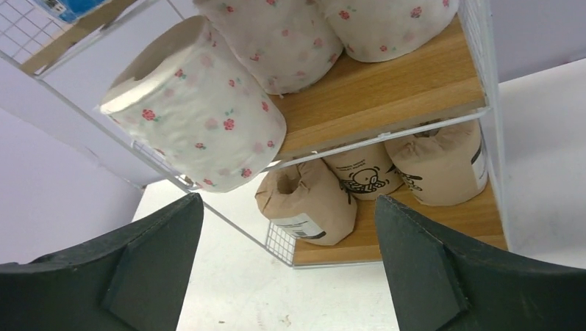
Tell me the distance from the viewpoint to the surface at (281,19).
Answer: 10.8 inches
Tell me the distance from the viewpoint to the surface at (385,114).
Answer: 9.7 inches
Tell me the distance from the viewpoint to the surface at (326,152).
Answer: 10.7 inches
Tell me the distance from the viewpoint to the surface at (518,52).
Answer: 18.2 inches
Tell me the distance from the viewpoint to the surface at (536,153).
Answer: 16.2 inches
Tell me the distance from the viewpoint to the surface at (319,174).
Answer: 16.5 inches
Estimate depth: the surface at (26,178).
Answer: 27.8 inches
